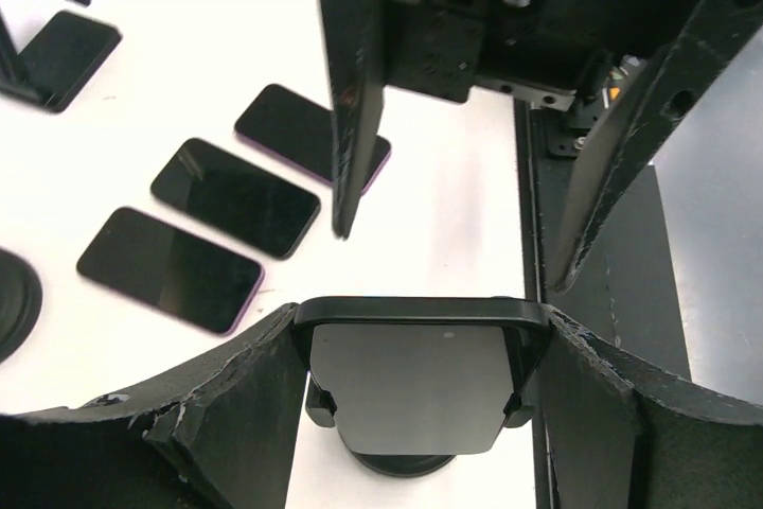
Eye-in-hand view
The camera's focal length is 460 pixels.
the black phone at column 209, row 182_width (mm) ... 68
